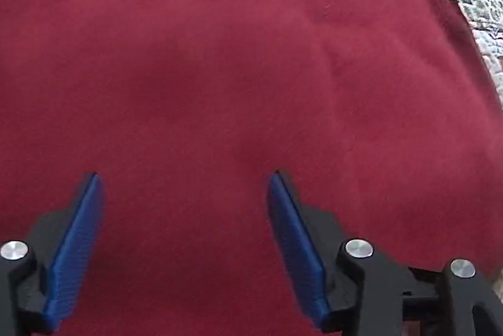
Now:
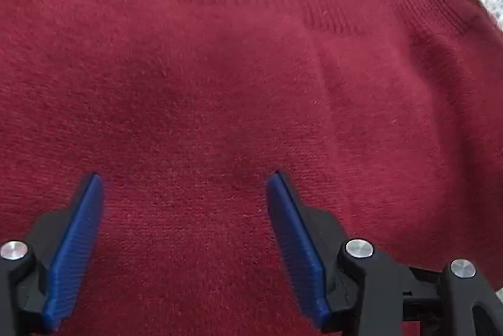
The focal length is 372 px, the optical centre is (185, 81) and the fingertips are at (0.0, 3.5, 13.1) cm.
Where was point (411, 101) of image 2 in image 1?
[413, 87]
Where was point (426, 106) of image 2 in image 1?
[427, 92]
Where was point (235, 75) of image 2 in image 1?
[243, 64]
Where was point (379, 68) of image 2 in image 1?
[381, 56]
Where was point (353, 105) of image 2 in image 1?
[357, 90]
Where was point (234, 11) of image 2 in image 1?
[241, 6]
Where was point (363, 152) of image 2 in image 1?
[366, 133]
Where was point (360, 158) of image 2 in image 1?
[364, 139]
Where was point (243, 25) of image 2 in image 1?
[250, 19]
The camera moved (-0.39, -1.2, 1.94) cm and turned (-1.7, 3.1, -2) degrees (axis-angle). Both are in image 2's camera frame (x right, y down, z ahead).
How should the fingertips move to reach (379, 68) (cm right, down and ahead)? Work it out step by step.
Same point in image 1: (381, 56)
Lens distortion: too large to triangulate
Depth: about 24.0 cm
Right of the camera: about 13.9 cm
Down from the camera: about -0.9 cm
From the fingertips = (right, down, depth) - fingertips = (13.9, -0.9, 24.0) - (0.0, 3.5, 13.1) = (13.9, -4.4, 10.9) cm
If I closed now, would that point be between the fingertips? no
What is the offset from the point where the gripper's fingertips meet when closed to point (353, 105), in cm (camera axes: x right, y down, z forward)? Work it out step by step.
Same point in image 1: (357, 90)
Lens distortion: large, but it mostly cancels out here
With the camera's turn undone = (357, 90) rotated by (1.7, -3.1, 2) degrees = (333, 84)
Parallax in y = 84 - 105 = -21 px
Pixels from centre = 84 - 81 = 3 px
Depth = (focal length * move down - pixels from centre * move ahead) / parallax = (372 * (-1.2) - 3 * 1.94) / (-21) = (-446.4 - 5.82) / (-21) = -452.22 / (-21) = 21.5 cm
Right of the camera: about 10.5 cm
Down from the camera: about 1.5 cm
From the fingertips = (right, down, depth) - fingertips = (10.5, 1.5, 21.5) - (0.0, 3.5, 13.1) = (10.5, -2.0, 8.4) cm
If I closed now, would that point be between the fingertips? no
